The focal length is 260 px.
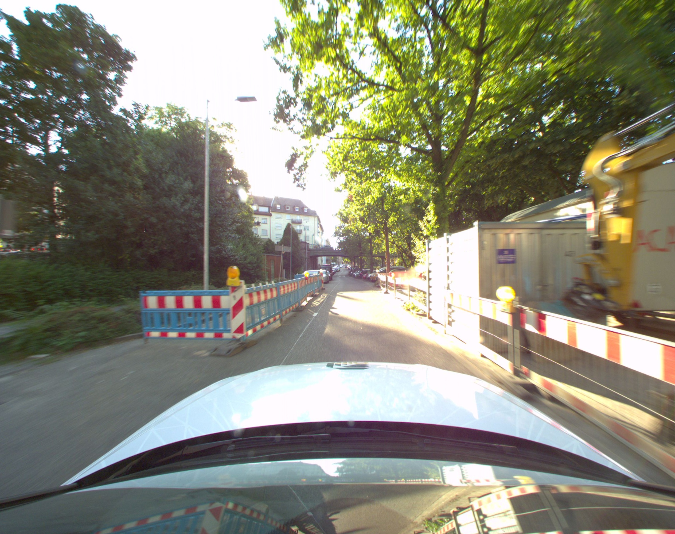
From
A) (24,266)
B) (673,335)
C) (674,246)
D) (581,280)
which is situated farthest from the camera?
(24,266)

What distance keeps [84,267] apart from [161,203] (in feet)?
11.8

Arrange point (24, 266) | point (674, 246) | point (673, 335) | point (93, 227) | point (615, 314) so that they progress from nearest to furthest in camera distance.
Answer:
point (674, 246) < point (673, 335) < point (615, 314) < point (24, 266) < point (93, 227)

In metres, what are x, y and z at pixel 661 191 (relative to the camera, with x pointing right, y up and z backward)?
(5.37, 1.23, -4.13)

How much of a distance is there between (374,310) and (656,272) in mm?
6414

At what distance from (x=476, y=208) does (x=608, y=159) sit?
72.5ft

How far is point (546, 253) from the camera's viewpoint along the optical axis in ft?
14.4

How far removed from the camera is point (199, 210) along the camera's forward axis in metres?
14.6

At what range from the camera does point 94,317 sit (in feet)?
18.7

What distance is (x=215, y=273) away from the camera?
17.2m

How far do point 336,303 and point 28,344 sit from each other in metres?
8.02

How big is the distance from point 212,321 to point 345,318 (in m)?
3.96

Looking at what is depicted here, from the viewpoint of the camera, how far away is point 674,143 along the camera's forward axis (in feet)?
8.51

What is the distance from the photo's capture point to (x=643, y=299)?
13.6 feet

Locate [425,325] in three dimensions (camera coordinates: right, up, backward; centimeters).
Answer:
(230, -148, -670)

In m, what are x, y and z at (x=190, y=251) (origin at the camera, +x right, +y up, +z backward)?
(-8.02, 0.83, -14.44)

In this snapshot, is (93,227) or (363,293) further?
(363,293)

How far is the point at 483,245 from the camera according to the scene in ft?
14.4

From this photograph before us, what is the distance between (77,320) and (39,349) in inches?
30.6

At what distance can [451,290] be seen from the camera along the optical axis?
5.39m

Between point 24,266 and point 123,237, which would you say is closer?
point 24,266

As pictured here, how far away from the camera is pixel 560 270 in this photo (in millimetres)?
4376

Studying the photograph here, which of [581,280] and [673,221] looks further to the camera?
[673,221]
